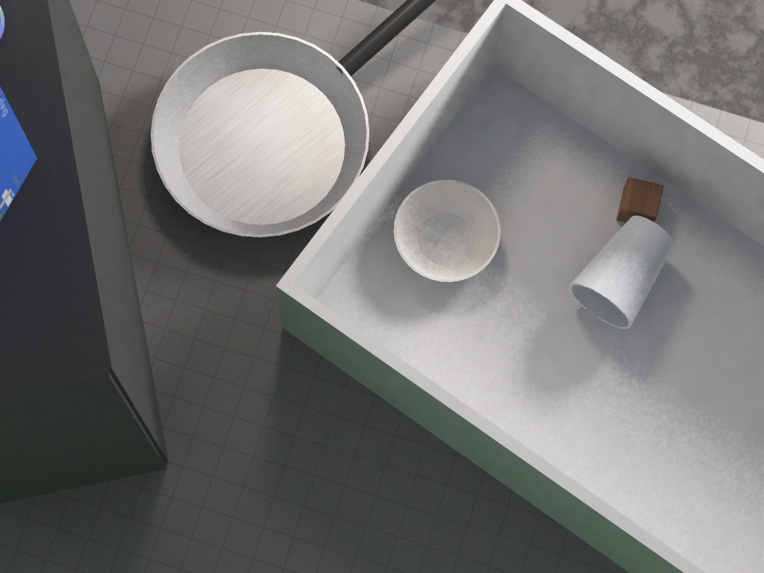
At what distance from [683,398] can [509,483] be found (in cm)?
21.6

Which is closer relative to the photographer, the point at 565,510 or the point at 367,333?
the point at 565,510

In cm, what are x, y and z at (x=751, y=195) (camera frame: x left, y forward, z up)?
(-39.1, 181.1, 9.6)

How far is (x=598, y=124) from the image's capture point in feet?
6.247

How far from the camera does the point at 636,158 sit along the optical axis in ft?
6.292

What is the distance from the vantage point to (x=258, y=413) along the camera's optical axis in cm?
184.3

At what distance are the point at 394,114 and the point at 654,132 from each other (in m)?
0.299

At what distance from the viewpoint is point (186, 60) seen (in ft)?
6.238

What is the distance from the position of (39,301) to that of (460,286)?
0.605 metres

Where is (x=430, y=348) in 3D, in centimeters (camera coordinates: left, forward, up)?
(-5.2, 186.2, -6.8)

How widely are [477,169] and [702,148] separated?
0.863 feet

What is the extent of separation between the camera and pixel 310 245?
1.717 m

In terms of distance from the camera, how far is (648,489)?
1826mm

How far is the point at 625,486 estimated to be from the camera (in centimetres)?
182.6

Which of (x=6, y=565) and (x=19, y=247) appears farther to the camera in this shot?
(x=6, y=565)

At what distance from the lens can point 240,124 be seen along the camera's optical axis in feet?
6.320
